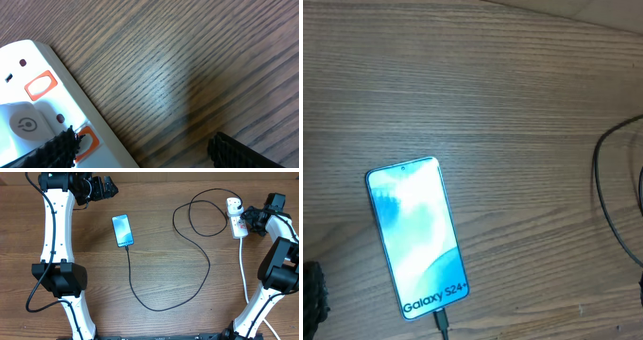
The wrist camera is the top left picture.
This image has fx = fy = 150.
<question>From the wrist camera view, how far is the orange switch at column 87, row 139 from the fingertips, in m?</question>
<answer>0.043 meters</answer>
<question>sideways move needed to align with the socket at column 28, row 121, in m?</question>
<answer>Left 0.070 meters</answer>
